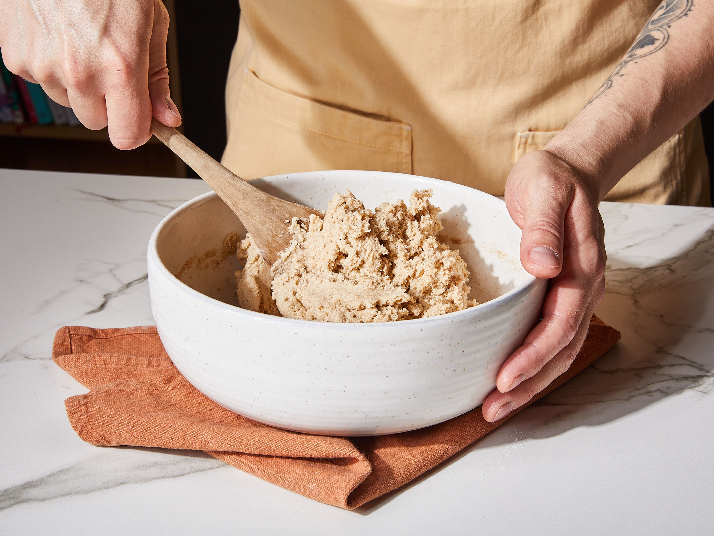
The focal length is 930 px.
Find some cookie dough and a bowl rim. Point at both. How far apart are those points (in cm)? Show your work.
Cookie dough: at (360, 265), depth ≈ 67.3 cm
Bowl rim: at (290, 321), depth ≈ 55.0 cm
Difference across the image ≈ 5.4 cm
Depth difference = 67.3 − 55.0 = 12.3 cm
Distance = √(difference across the image² + depth difference²) = √(5.4² + 12.3²) = 13.4 cm
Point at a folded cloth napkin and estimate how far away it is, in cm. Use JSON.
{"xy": [241, 441], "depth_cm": 59.4}
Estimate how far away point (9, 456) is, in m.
0.61
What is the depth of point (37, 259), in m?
0.85
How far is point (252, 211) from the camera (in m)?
0.71
